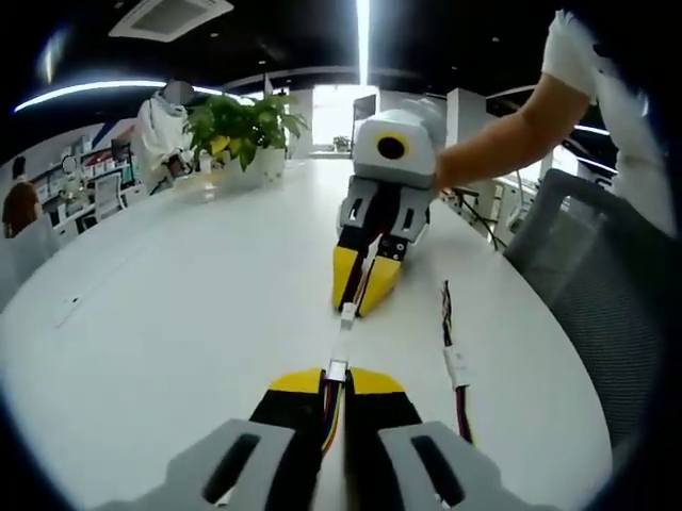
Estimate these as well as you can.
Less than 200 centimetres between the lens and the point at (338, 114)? No.
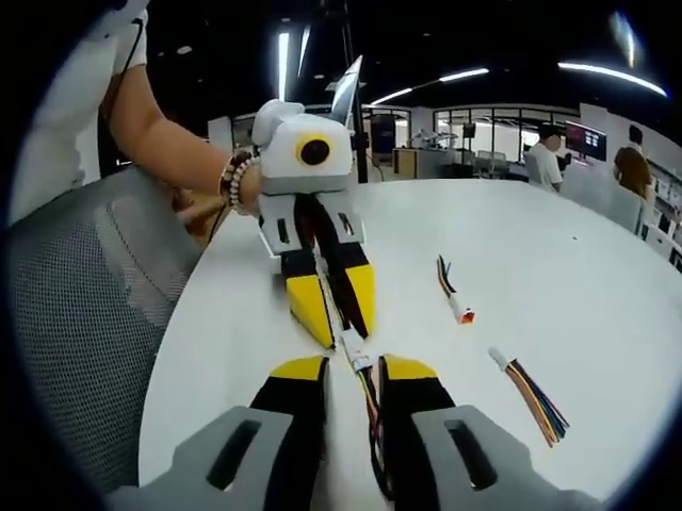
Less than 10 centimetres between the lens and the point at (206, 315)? No.
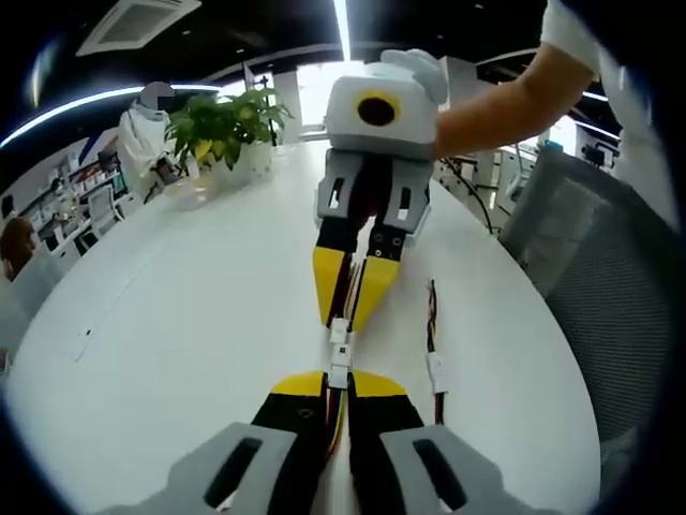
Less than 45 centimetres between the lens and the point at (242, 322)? Yes.
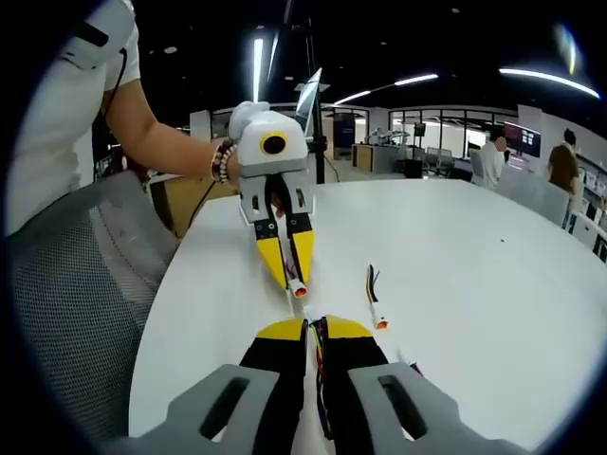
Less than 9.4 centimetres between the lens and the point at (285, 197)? No.
